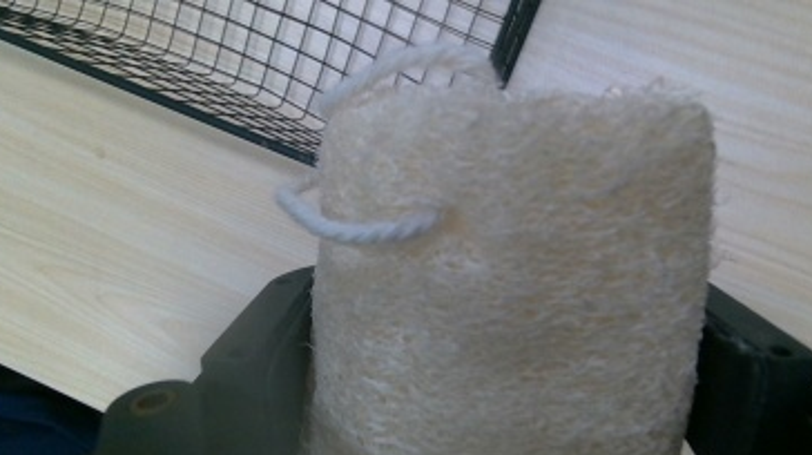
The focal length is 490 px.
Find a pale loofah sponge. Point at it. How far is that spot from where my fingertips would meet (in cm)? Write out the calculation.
Where the fingertips would meet: at (477, 295), depth: about 11.2 cm
Pale loofah sponge: at (507, 326), depth: about 6.1 cm
Ahead = object depth - fingertip depth = 6.1 - 11.2 = -5.1 cm
Right of the fingertips: about 0.0 cm
Down from the fingertips: about 0.1 cm
Straight-line distance = sqrt(ahead^2 + right^2 + down^2) = sqrt((-5.1)^2 + 0.0^2 + 0.1^2) = 5.1 cm
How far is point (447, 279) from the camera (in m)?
0.060
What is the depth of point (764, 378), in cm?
6.6
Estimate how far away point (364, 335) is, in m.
0.066
